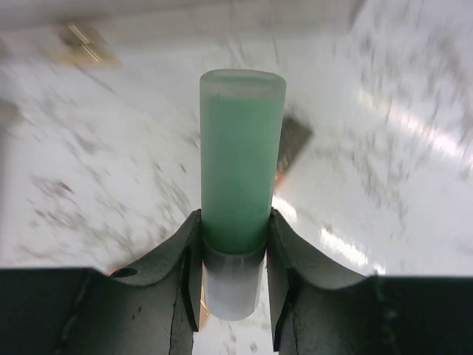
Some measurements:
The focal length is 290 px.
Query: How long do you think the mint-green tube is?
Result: 2.9 in
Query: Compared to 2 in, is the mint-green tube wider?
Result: no
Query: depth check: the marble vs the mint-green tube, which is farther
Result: the marble
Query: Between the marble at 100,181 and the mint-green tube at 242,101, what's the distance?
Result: 11.7 in
